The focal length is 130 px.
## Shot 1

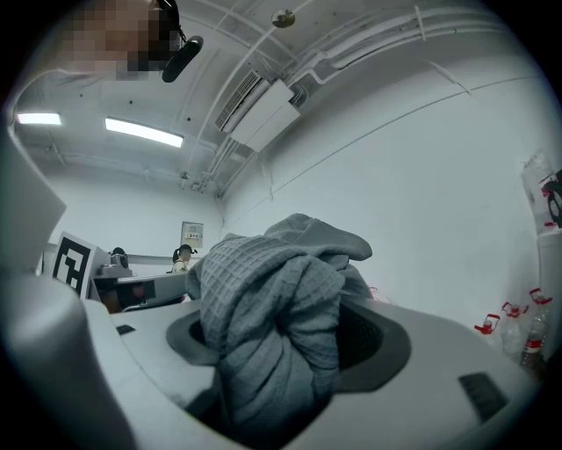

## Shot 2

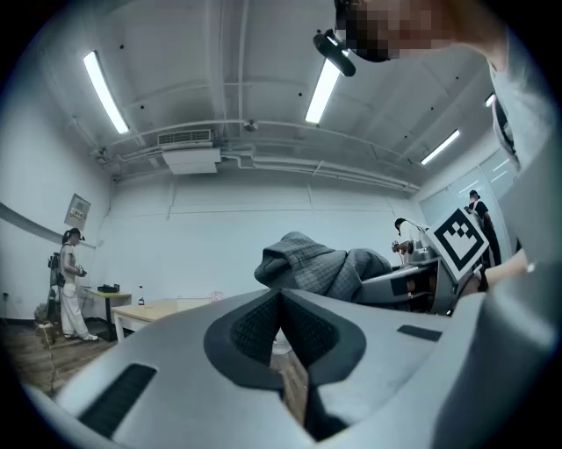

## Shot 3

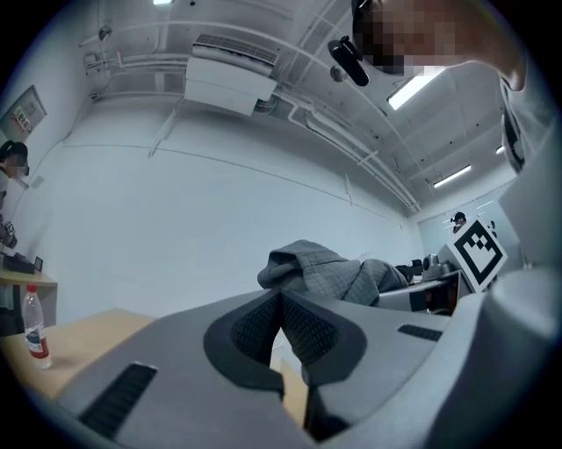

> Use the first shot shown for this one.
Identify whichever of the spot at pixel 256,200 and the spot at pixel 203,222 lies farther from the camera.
the spot at pixel 203,222
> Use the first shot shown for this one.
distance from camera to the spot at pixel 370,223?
1.0 m
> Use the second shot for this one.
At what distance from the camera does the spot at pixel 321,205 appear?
2.6 m
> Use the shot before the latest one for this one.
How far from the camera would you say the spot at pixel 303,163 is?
2.1 m
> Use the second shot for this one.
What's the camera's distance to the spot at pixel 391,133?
2.3 m
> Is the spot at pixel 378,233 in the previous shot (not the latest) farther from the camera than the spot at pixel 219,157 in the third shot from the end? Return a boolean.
true
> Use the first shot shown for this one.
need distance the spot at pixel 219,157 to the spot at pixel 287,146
1.3 m
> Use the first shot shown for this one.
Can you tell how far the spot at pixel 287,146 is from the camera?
1.8 m
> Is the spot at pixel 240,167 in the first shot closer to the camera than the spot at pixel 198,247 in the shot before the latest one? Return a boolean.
false
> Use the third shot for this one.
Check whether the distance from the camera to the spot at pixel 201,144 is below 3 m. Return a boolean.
true
